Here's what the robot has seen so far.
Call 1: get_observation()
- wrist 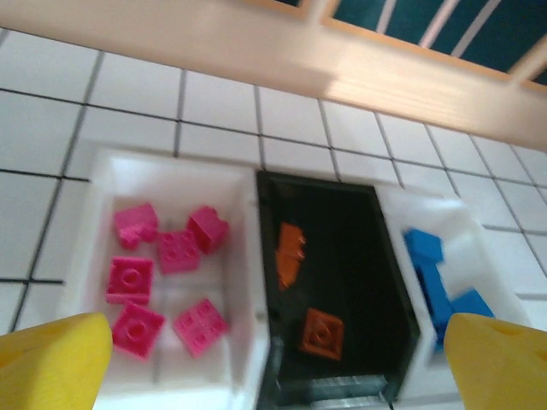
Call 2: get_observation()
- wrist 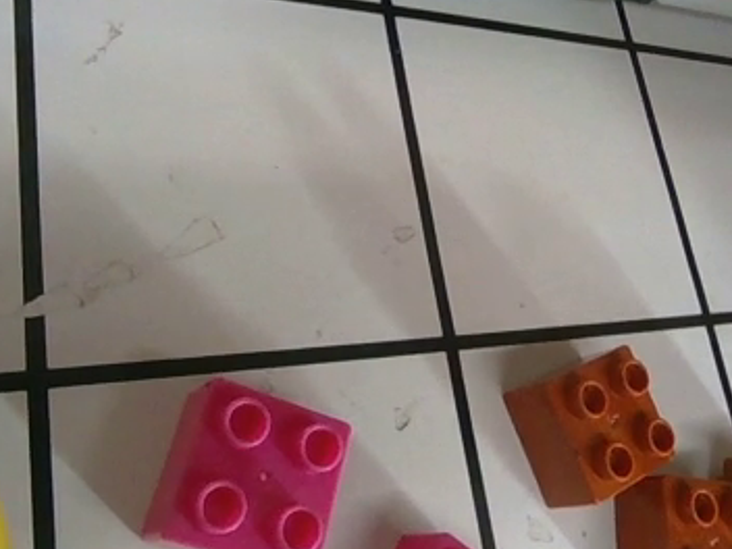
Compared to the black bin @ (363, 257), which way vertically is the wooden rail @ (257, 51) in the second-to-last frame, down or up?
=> Up
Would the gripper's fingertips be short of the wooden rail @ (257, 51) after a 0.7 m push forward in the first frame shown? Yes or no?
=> No
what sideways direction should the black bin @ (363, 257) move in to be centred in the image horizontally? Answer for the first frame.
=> Left
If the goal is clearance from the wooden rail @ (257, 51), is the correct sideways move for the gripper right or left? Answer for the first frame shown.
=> Right
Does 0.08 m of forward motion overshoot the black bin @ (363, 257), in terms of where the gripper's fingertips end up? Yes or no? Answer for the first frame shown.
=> No
